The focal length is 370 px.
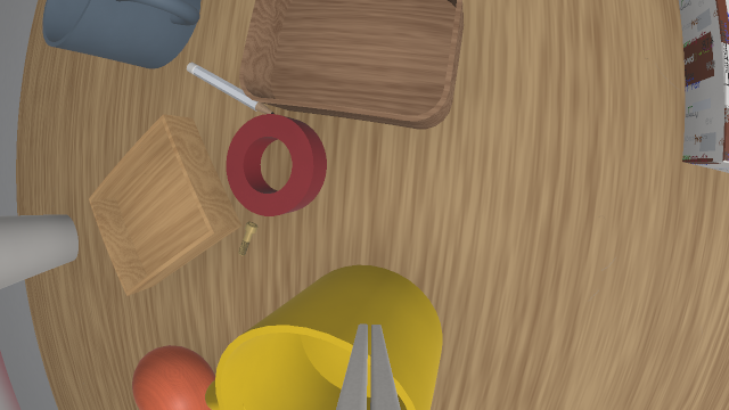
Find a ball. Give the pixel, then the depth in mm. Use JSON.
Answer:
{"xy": [172, 379], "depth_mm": 201}

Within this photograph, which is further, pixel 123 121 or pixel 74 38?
pixel 123 121

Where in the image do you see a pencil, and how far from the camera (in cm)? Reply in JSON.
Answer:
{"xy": [227, 88], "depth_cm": 21.5}

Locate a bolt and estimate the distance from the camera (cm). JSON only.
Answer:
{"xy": [247, 237], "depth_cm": 22.1}

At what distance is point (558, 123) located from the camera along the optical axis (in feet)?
0.56

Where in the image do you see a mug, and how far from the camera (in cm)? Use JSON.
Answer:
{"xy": [321, 363], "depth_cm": 21.9}

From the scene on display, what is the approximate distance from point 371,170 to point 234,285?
12.4 cm

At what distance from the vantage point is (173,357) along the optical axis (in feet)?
0.71

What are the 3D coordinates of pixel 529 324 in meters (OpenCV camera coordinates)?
(0.093, 0.067, 0.185)

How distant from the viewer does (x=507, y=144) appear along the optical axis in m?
0.18

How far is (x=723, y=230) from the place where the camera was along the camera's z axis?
0.14 meters

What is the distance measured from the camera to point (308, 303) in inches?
5.84

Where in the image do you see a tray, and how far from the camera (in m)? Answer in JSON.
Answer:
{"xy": [355, 58], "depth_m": 0.194}

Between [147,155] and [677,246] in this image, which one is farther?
[147,155]

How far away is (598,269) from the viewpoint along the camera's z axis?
17.2 cm

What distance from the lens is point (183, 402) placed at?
198 millimetres

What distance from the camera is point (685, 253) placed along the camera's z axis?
155 mm

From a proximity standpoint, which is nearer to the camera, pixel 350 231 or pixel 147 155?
pixel 350 231

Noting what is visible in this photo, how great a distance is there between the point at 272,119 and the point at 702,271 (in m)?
0.27

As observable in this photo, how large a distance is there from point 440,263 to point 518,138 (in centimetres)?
8.0

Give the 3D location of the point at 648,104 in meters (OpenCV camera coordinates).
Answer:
(0.157, -0.056, 0.154)

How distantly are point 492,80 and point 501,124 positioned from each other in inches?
0.96
